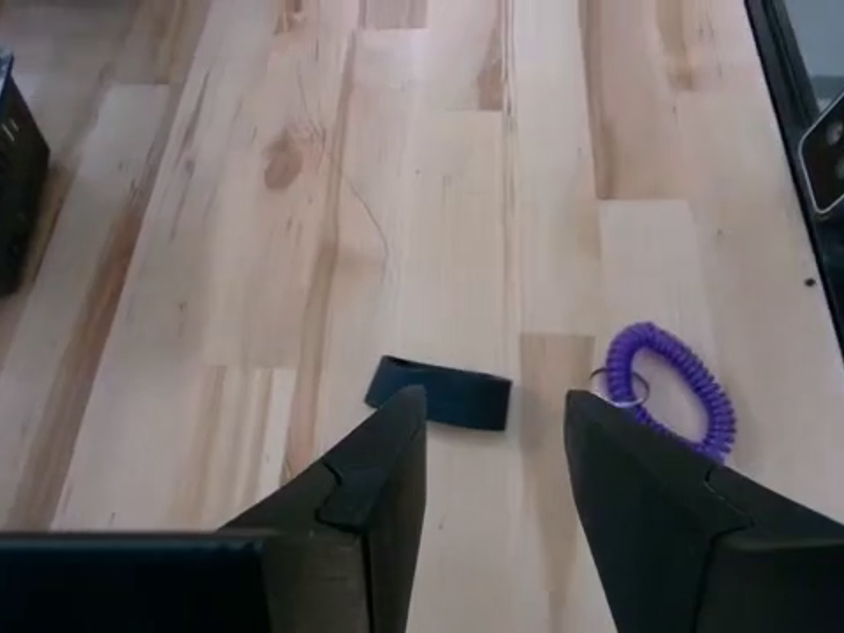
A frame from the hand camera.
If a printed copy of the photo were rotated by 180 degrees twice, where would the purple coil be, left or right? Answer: Right
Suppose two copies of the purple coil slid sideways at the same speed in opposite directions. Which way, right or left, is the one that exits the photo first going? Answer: Right
